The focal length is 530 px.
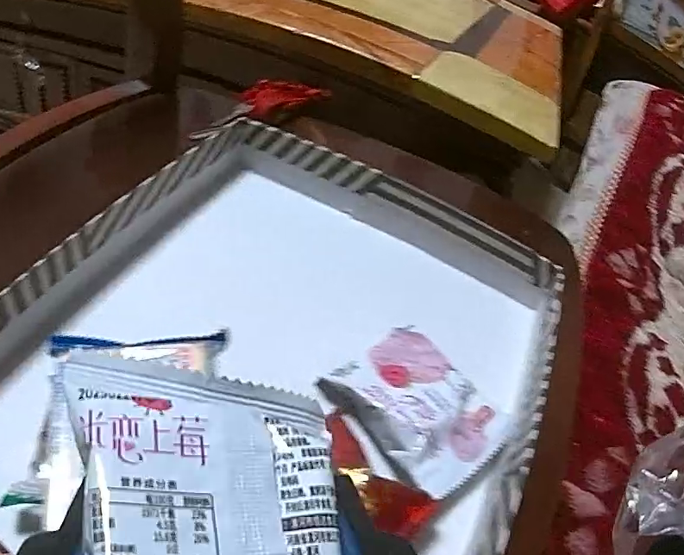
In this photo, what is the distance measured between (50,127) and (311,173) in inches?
7.97

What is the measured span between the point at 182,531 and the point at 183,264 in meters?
0.21

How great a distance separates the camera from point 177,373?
0.10 meters

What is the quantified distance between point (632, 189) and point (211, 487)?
1.736 feet

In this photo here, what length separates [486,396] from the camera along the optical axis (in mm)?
239

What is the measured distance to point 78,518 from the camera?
7.9cm

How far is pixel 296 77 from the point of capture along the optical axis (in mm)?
593

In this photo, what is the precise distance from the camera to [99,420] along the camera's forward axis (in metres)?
0.09

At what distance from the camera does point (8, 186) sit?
29.4cm

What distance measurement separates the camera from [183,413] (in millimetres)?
97

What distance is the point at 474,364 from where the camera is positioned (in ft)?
0.91

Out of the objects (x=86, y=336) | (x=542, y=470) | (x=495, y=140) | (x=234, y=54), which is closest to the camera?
(x=86, y=336)

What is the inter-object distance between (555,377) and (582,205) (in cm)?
30.5

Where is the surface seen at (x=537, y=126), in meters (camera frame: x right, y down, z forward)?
(0.219, -0.167, 0.538)

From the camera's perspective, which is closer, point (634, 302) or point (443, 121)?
point (634, 302)

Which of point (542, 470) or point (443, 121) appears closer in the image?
point (542, 470)

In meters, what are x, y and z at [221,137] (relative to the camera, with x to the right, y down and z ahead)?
(-0.071, -0.088, 0.316)

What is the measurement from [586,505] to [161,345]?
237 millimetres

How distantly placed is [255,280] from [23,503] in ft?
0.53

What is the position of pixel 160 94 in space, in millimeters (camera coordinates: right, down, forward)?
(-146, -161, 418)

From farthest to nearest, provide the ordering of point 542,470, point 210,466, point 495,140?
point 495,140 → point 542,470 → point 210,466

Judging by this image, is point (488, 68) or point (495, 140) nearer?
point (495, 140)

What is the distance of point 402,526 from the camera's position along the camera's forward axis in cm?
17.6
